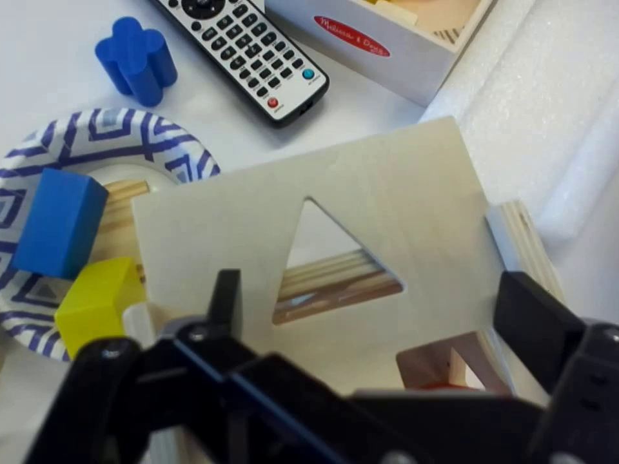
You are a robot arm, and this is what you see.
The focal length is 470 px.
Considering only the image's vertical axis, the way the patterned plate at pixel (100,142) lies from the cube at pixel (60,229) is up.
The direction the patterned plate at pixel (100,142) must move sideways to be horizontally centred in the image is right.
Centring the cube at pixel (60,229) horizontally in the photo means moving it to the right.
